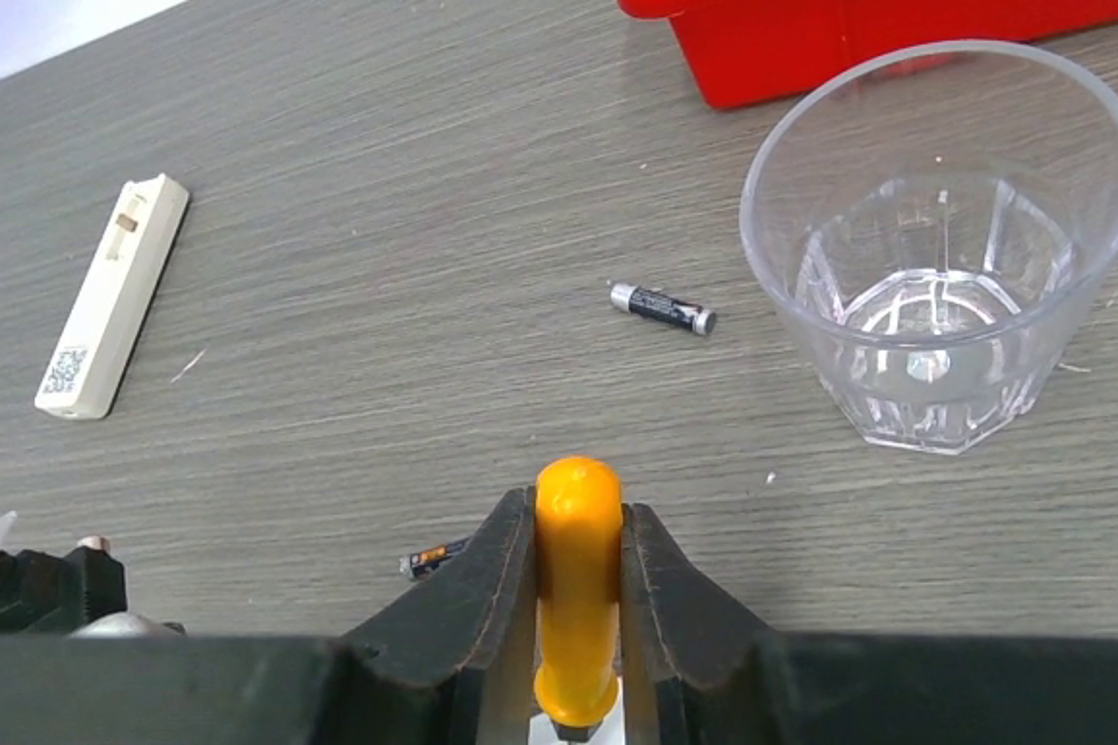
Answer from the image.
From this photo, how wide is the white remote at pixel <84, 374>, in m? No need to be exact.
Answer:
0.04 m.
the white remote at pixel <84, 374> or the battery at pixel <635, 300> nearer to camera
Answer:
The battery.
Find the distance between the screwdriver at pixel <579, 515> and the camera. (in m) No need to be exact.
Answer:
0.12 m.
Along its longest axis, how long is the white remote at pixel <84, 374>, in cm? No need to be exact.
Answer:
15 cm.
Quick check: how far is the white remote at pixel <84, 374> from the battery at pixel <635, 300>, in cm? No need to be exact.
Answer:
30 cm.
